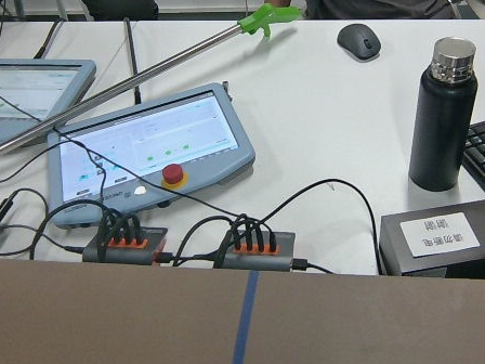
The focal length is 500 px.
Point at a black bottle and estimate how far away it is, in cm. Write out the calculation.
Location: (448, 81)
Opposite edges: (417, 110), (469, 117)
Apparent span = √((469 − 417)² + (117 − 110)²) = 52 px
Physical span ≈ 6.8 cm
Depth = focal length × physical span / apparent span = 500 × 6.8 / 52 = 65.4 cm
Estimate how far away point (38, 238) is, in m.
0.659
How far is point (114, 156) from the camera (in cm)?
77.6
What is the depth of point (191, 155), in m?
0.761
